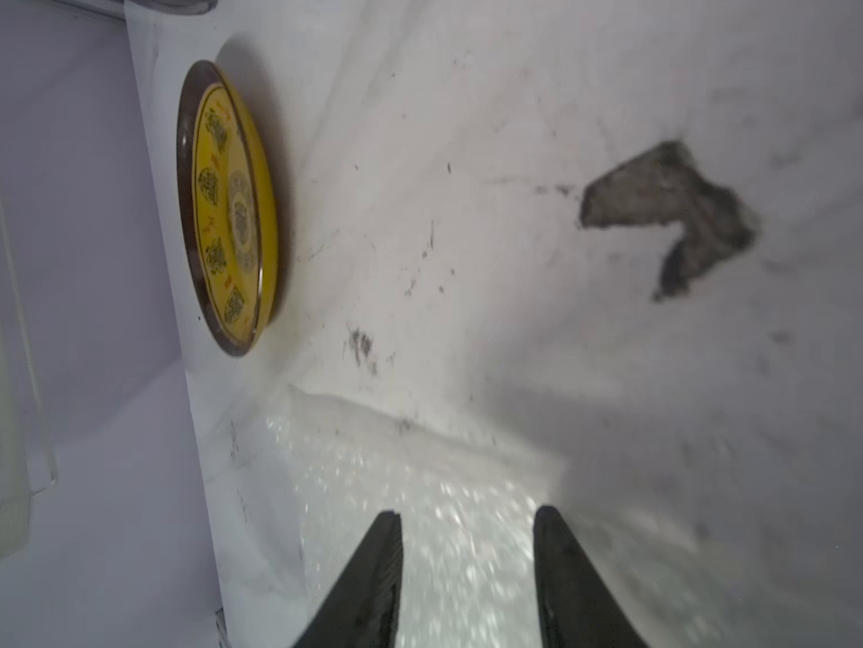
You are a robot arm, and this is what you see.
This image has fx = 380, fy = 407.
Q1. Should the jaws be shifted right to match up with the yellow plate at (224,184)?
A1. no

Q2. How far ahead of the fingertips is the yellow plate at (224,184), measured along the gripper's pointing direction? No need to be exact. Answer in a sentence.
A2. Counting only the direction the gripper points, the yellow plate at (224,184) is ahead of the jaw tips by 0.19 meters.

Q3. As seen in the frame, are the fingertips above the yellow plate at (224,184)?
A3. No.

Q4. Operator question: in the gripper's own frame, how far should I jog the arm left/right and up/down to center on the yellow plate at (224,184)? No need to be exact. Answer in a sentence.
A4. Move the gripper 0.16 meters to the left and 0.05 meters up.

